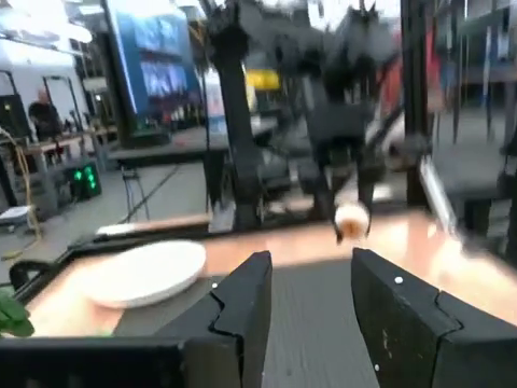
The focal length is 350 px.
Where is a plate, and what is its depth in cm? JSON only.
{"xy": [151, 271], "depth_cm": 59.6}
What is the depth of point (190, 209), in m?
3.333
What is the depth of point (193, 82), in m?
1.587
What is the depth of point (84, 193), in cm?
489.4
